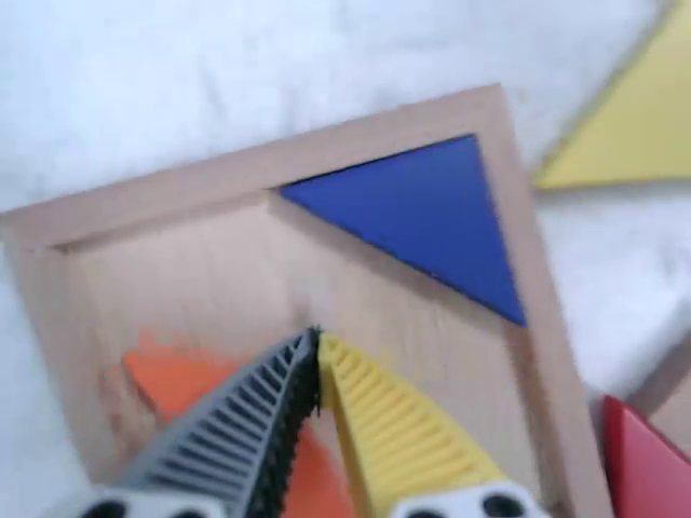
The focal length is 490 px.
The distance between the lens and the spot at pixel (499, 397) is 4.5 in.
In camera coordinates, the spot at pixel (28, 319) has a depth of 4.3 in.
The camera depth at the spot at pixel (653, 296) is 4.6 in.
The distance between the lens and the spot at pixel (209, 48) is 4.1 in.
The distance separating the spot at pixel (156, 235) and the spot at pixel (45, 30) is roughly 1.9 in.
